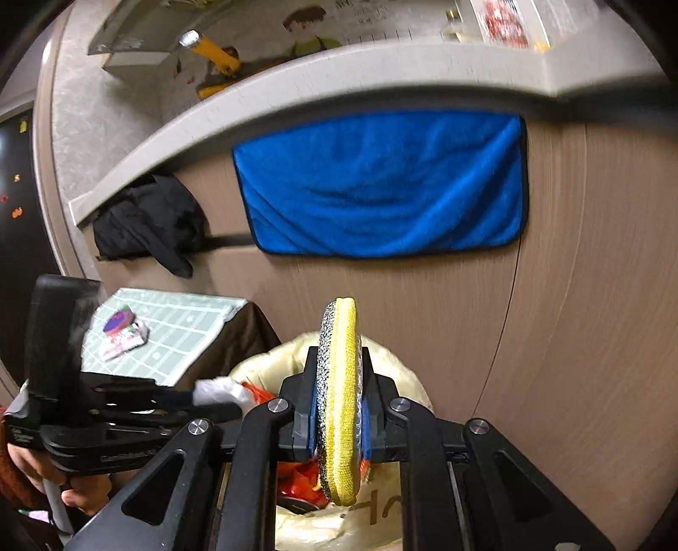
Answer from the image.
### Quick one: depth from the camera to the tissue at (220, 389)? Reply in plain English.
174 mm or so.

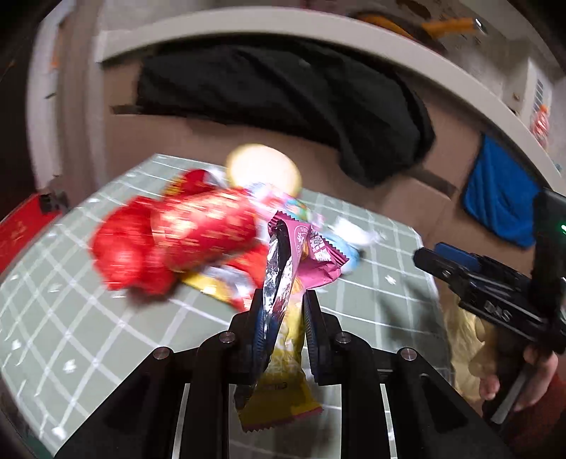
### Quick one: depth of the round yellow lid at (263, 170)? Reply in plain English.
297 mm or so.

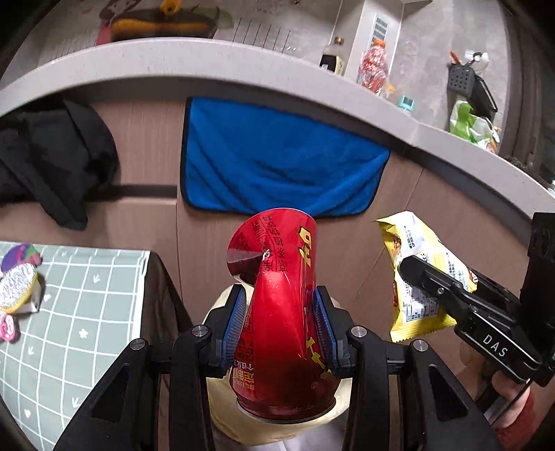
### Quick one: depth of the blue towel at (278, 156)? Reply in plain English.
298 mm or so.

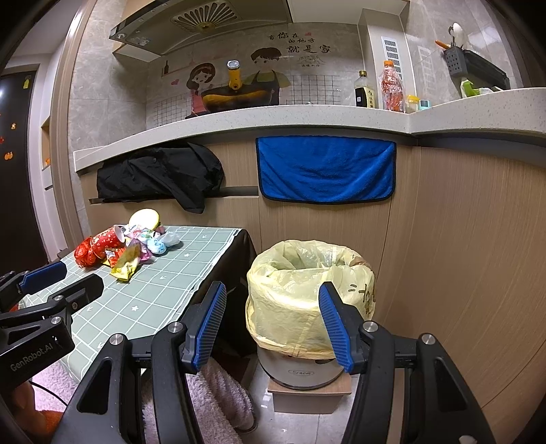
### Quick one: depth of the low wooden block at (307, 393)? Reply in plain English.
389 mm or so.

